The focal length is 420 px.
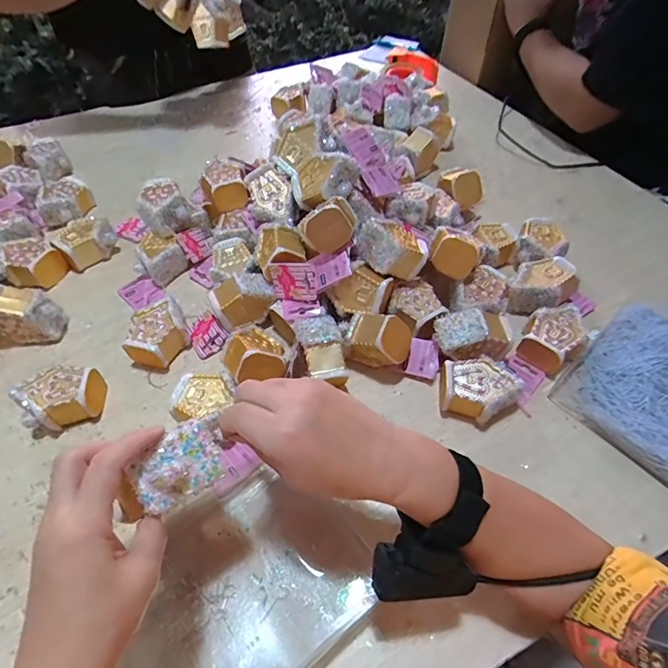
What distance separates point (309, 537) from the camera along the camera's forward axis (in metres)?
0.406

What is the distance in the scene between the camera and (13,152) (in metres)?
0.743

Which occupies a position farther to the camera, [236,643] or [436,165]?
[436,165]

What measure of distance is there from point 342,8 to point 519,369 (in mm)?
2651

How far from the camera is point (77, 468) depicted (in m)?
0.261

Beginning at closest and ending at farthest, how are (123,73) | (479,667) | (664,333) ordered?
(479,667) → (664,333) → (123,73)

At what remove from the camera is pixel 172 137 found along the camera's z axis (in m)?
0.816

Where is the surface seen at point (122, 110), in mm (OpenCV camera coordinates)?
(-472, -497, 928)

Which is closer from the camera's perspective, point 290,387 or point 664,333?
point 290,387

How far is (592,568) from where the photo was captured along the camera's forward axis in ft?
1.008

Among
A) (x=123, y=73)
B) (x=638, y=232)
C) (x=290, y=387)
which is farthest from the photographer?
(x=123, y=73)

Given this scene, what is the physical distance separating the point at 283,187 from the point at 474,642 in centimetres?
53.3

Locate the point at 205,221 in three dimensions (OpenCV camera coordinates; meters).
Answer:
(-0.200, -0.175, 0.647)

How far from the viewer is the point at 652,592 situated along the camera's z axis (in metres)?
0.270

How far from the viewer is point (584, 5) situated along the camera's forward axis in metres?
0.788

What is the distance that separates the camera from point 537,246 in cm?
57.7

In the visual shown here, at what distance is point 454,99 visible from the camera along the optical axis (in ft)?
2.761

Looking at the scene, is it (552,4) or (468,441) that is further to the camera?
(552,4)

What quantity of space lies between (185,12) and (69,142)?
1.041ft

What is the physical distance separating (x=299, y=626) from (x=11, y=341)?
1.615ft

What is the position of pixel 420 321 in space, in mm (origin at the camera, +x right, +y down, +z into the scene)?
(105, -15, 504)

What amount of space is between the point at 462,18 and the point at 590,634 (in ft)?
3.870

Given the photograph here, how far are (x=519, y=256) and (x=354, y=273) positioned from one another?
0.264 meters
